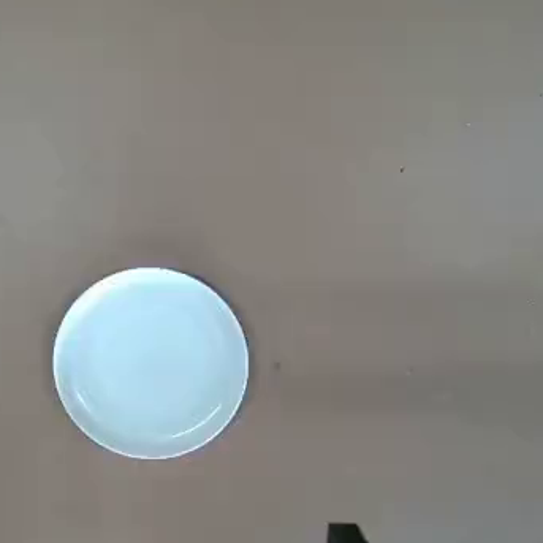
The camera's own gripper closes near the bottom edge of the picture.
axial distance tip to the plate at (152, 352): 0.432 m
